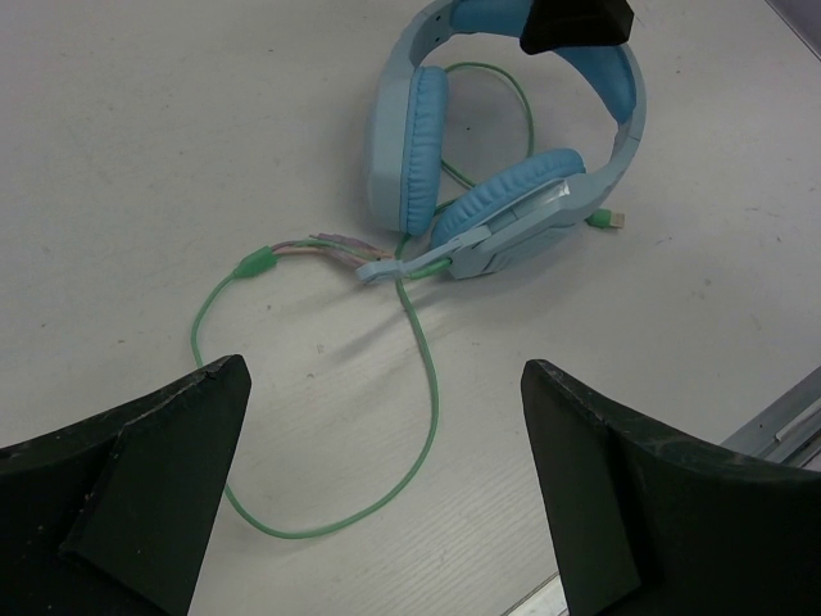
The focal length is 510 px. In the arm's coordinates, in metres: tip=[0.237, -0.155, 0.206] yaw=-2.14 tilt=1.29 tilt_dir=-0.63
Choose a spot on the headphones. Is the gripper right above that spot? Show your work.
Headphones: at (529, 205)
Spot straight below the gripper: (332, 451)
Offset right in the image ≈ 0.106 m
Offset up in the image ≈ 0.142 m
Image right, in the arm's axes = (cos(yaw), sin(yaw)) = (cos(-2.14), sin(-2.14)) = (-0.539, -0.842)
Image up, in the arm's axes = (-sin(yaw), cos(yaw)) = (0.842, -0.539)
Move = offset right × image right + offset up × image up = 0.106 × (-0.539, -0.842) + 0.142 × (0.842, -0.539) = (0.062, -0.166) m
New position = tip + move = (0.237, -0.155) + (0.062, -0.166) = (0.299, -0.321) m
Length of the move = √(0.062² + (-0.166)²) = 0.177 m
Lined up (within 0.02 m)? 0.177 ≥ 0.02, so no
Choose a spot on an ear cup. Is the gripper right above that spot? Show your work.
Ear cup: at (552, 166)
Spot straight below the gripper: (332, 451)
Offset right in the image ≈ 0.119 m
Offset up in the image ≈ 0.166 m
Image right, in the arm's axes = (cos(yaw), sin(yaw)) = (cos(-2.14), sin(-2.14)) = (-0.539, -0.842)
Image up, in the arm's axes = (-sin(yaw), cos(yaw)) = (0.842, -0.539)
Move = offset right × image right + offset up × image up = 0.119 × (-0.539, -0.842) + 0.166 × (0.842, -0.539) = (0.076, -0.190) m
New position = tip + move = (0.237, -0.155) + (0.076, -0.190) = (0.313, -0.345) m
Length of the move = √(0.076² + (-0.190)²) = 0.205 m
Lined up (within 0.02 m)? 0.205 ≥ 0.02, so no
